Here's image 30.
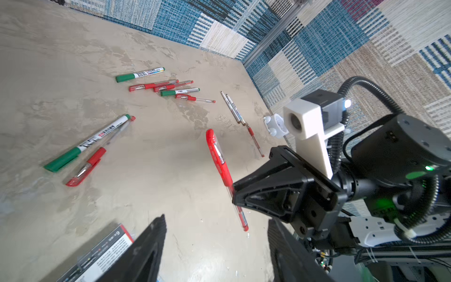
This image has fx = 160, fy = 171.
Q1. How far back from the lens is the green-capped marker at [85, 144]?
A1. 247 mm

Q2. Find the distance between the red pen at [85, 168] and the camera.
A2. 236 mm

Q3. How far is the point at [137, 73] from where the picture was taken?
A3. 369 mm

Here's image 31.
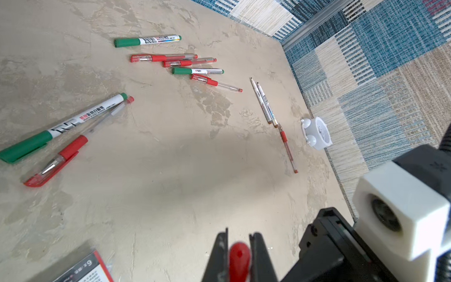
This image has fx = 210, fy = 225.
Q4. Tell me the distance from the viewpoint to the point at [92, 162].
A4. 267 mm

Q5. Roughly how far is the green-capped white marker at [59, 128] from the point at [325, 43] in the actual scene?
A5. 867 mm

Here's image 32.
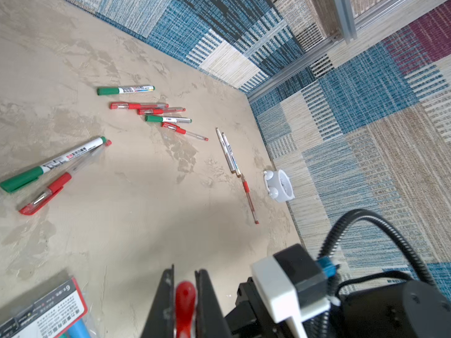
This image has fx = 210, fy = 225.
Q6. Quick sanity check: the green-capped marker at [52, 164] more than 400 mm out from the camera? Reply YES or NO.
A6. NO

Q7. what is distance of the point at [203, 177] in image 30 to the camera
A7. 374 mm

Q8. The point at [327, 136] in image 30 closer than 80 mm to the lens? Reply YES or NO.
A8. NO

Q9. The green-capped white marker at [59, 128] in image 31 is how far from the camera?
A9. 247 mm

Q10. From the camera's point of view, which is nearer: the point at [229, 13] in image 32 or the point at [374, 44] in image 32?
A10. the point at [229, 13] in image 32

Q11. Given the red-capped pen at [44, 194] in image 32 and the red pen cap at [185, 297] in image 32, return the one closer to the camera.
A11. the red pen cap

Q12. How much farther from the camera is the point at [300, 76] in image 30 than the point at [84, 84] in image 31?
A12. 469 mm

